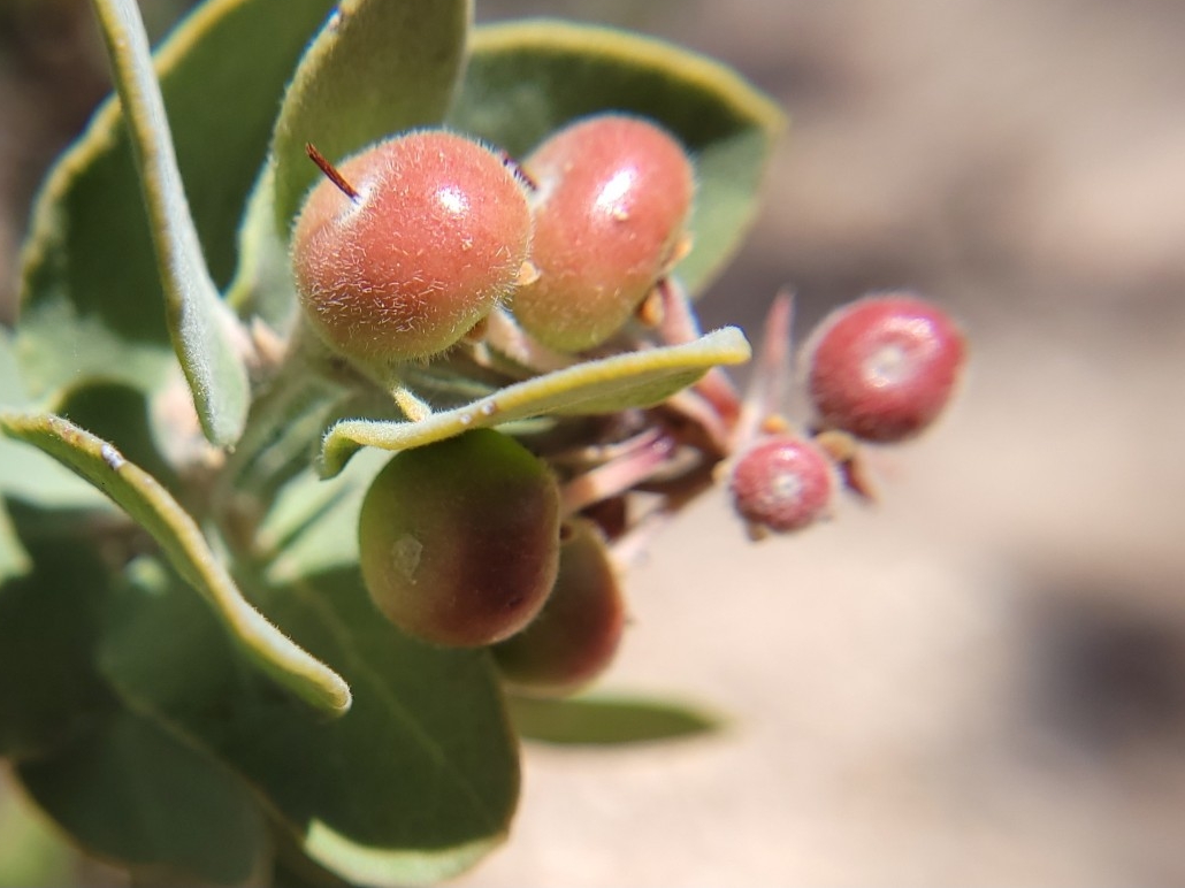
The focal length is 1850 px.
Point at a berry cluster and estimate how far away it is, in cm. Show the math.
Location: (563, 307)
Endpoints: (292, 258), (866, 489)
Size in the image = √((866 − 292)² + (489 − 258)²) = 619 px
Actual size ≈ 2.3 cm
Distance = focal length × actual size ÷ size in the image = 1850 × 2.3 ÷ 619 = 6.9 cm
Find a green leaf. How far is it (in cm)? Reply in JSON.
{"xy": [165, 193], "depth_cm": 6.0}
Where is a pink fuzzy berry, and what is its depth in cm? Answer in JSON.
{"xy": [882, 366], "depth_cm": 7.2}
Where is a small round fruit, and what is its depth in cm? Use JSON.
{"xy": [410, 246], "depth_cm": 6.2}
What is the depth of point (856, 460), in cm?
7.3
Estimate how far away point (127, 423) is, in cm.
8.1
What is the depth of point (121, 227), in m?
0.080
